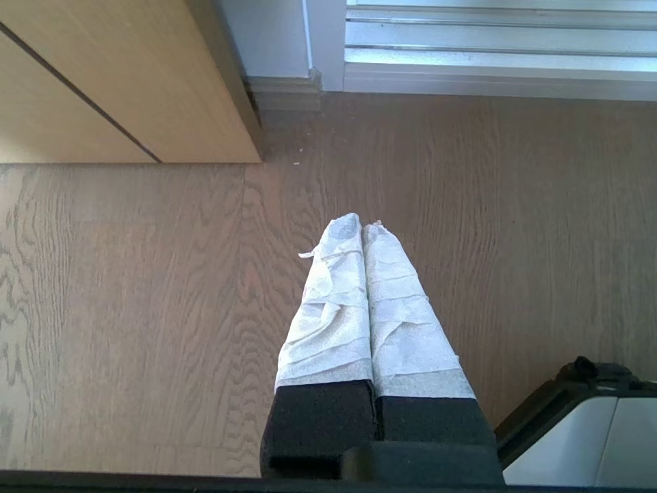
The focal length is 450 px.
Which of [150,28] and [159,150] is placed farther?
[159,150]

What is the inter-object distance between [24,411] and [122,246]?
0.275m

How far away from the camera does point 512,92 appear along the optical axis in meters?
0.706

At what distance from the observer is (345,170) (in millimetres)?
698

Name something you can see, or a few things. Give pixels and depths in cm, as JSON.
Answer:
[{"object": "tan wooden door", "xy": [46, 76], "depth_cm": 42.9}]

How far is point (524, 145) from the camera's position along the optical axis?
0.709 m

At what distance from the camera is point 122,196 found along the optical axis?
26.75 inches

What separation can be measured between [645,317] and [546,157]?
0.277 metres

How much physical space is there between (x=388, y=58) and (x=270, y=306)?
15.71 inches

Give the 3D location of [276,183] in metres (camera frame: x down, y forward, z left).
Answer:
(-0.097, 0.692, 0.080)

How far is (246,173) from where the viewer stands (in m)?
0.693

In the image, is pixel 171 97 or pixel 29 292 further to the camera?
pixel 29 292

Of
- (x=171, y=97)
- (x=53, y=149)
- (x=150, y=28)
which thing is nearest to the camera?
(x=150, y=28)

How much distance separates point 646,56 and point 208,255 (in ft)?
2.282

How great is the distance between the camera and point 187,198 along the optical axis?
68.3 centimetres

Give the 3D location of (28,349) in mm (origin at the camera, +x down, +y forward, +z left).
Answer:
(153, 645, 445)

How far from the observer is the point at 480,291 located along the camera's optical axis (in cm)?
67.3

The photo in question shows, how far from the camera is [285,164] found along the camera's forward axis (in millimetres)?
697
